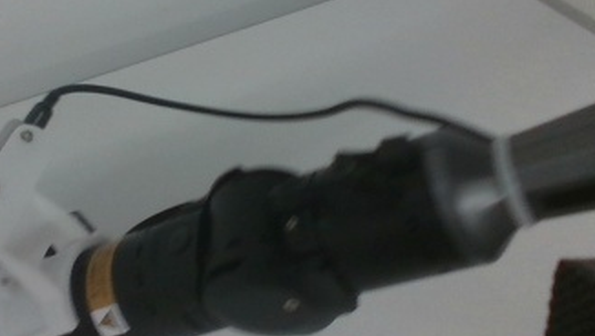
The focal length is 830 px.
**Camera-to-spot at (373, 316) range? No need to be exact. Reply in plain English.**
Depth: 60cm.

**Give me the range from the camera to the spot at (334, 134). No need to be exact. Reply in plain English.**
72cm or so.

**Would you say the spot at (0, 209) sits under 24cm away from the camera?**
No.

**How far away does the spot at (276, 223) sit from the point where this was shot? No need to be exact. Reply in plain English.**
34cm, roughly.

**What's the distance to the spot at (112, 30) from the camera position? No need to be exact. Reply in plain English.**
Maybe 78cm.

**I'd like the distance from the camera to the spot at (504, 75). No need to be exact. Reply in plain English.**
I'd estimate 83cm.

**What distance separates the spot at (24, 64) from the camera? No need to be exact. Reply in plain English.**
The spot at (24, 64) sits about 73cm away.

